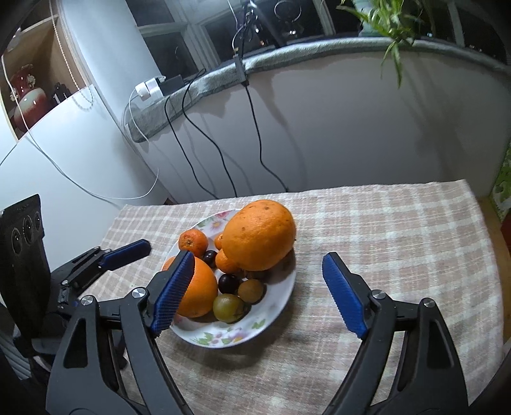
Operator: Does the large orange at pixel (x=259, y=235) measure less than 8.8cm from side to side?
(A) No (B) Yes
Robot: B
